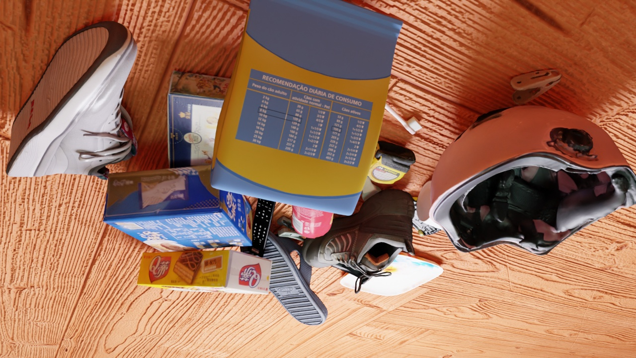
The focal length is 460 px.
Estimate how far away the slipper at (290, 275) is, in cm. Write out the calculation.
Edge pixels: (271, 232), (305, 324)
Real size parallel to the image plane ≈ 18.9 cm
Size in the image = √((305 - 271)² + (324 - 232)²) = 98 px
Distance from the camera = focal length × real size / size in the image = 460 × 18.9 / 98 = 88.7 cm
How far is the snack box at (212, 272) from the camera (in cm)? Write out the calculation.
Edge pixels: (139, 267), (270, 273)
Real size parallel to the image plane ≈ 23.4 cm
Size in the image = √((270 - 139)² + (273 - 267)²) = 131 px
Distance from the camera = focal length × real size / size in the image = 460 × 23.4 / 131 = 82.2 cm
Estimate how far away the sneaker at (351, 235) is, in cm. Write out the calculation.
Edge pixels: (308, 263), (413, 199)
Real size parallel to the image plane ≈ 20.5 cm
Size in the image = √((413 - 308)² + (263 - 199)²) = 123 px
Distance from the camera = focal length × real size / size in the image = 460 × 20.5 / 123 = 76.7 cm
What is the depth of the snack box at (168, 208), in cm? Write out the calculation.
Edge pixels: (103, 217), (251, 207)
Real size parallel to the image plane ≈ 21.8 cm
Size in the image = √((251 - 103)² + (217 - 207)²) = 148 px
Distance from the camera = focal length × real size / size in the image = 460 × 21.8 / 148 = 67.8 cm
